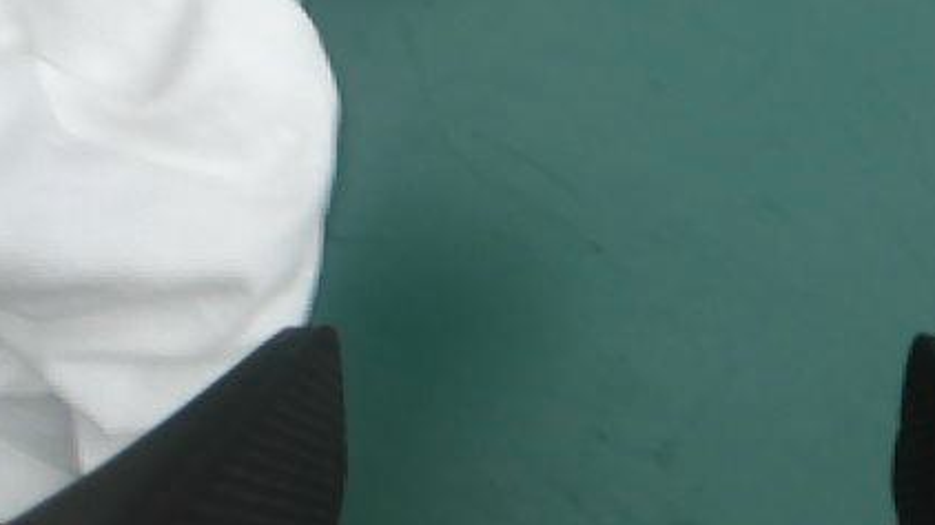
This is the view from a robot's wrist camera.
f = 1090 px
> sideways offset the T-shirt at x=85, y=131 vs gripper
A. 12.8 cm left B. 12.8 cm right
A.
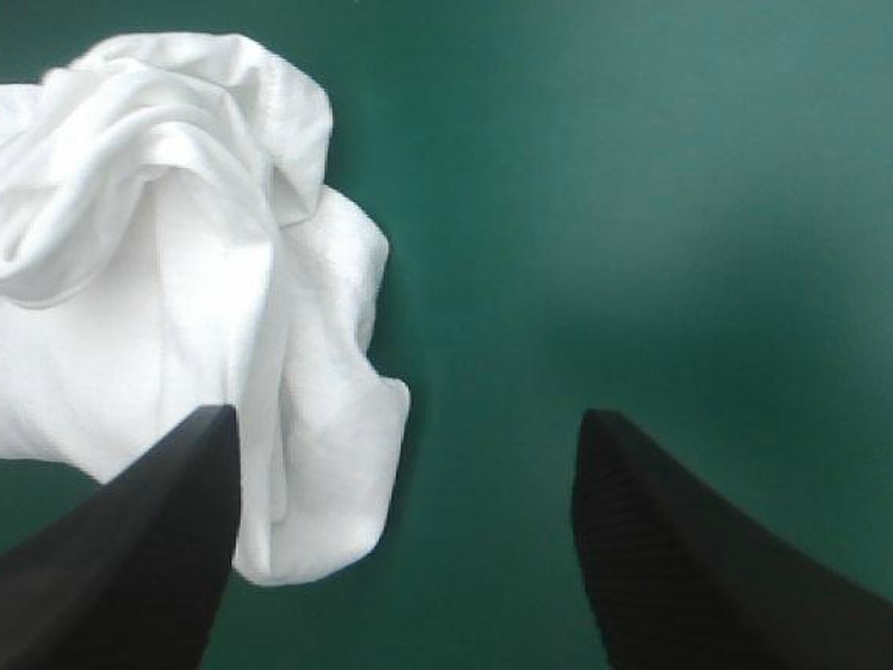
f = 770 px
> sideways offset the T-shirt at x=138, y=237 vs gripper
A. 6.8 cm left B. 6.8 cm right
A.
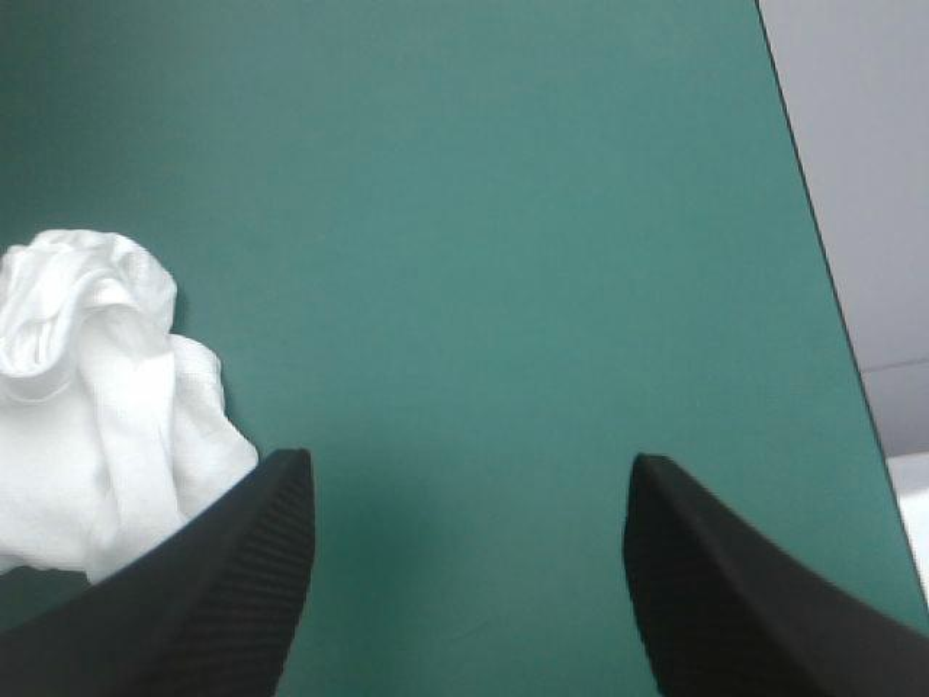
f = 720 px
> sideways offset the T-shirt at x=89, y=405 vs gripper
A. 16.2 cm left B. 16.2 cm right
A.
